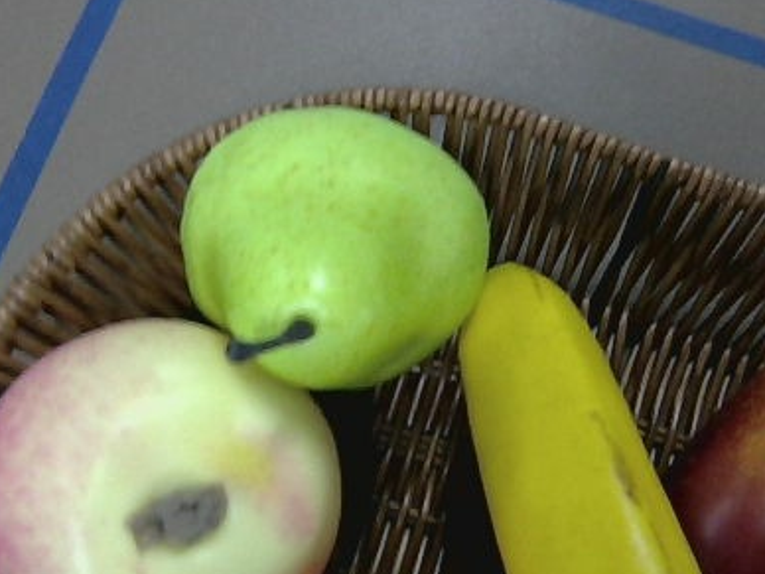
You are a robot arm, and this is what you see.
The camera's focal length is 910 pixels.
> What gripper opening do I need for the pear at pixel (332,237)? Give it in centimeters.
Roughly 7.4 centimeters.
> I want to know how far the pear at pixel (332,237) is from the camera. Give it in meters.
I'd say 0.196 meters.
